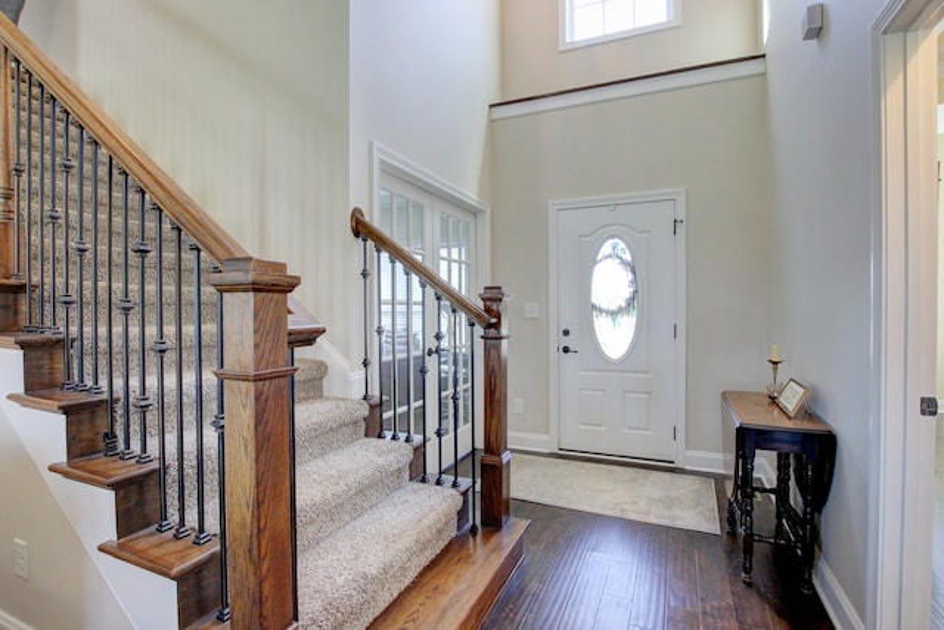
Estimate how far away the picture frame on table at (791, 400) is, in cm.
235.7
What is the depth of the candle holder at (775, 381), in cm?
274.2
